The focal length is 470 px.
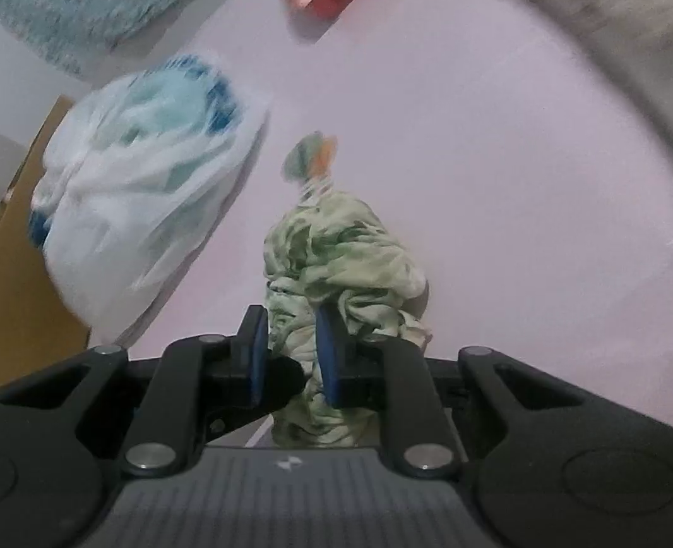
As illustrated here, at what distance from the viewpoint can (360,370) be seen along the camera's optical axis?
9.8cm

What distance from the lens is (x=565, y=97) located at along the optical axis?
0.150 meters

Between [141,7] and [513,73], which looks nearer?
[513,73]

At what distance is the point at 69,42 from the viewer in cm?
158.8

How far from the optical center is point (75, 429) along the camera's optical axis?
5.9 cm

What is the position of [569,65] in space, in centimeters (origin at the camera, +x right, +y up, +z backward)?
(9.0, 7.4, -15.1)

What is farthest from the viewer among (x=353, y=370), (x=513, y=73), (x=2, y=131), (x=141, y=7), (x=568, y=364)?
(x=141, y=7)

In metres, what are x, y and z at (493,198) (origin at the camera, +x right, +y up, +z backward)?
(0.056, 0.025, -0.161)

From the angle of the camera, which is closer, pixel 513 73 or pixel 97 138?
pixel 513 73

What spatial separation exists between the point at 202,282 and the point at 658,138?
257mm

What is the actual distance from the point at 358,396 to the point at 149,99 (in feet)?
0.921

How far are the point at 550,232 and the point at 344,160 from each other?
4.83 inches

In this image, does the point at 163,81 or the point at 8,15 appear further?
the point at 8,15

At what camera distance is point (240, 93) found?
31.3cm

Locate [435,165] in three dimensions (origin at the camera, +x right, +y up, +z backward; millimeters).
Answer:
(41, 43, -187)

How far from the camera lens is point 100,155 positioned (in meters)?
0.289

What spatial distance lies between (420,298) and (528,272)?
0.041 meters

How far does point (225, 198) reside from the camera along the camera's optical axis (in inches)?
11.67

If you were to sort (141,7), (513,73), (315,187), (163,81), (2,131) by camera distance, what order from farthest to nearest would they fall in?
1. (141,7)
2. (2,131)
3. (163,81)
4. (315,187)
5. (513,73)

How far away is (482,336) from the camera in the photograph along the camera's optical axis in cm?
14.5

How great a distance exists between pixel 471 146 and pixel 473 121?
0.040 feet

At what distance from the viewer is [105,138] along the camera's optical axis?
29.8 cm

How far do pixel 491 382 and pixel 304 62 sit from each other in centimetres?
28.9
